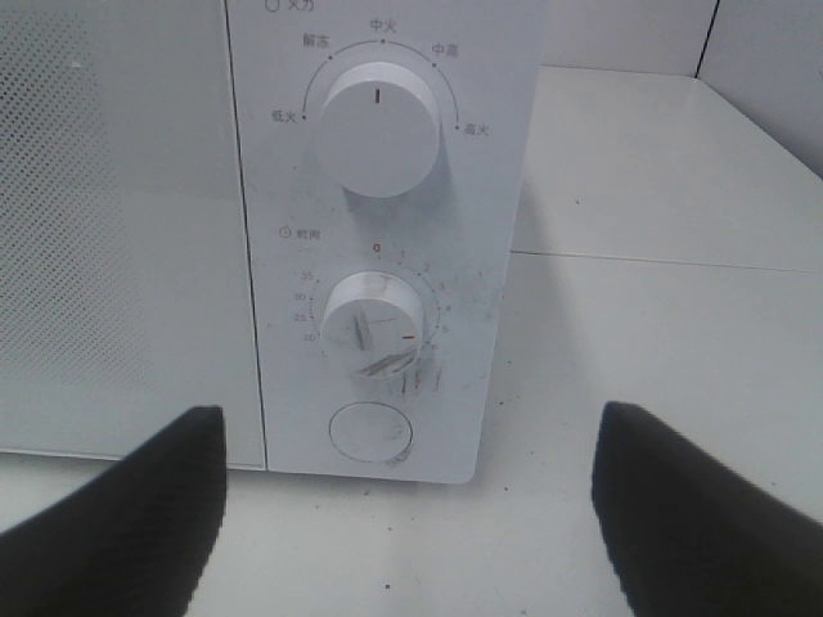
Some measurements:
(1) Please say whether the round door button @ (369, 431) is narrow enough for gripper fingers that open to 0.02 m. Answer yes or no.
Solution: no
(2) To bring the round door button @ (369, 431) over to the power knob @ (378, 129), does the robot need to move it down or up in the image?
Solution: up
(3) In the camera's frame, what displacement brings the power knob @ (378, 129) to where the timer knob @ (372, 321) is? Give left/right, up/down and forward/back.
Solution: 0.004 m left / 0.059 m down / 0.037 m forward
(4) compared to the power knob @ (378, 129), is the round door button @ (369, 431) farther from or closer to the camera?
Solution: farther
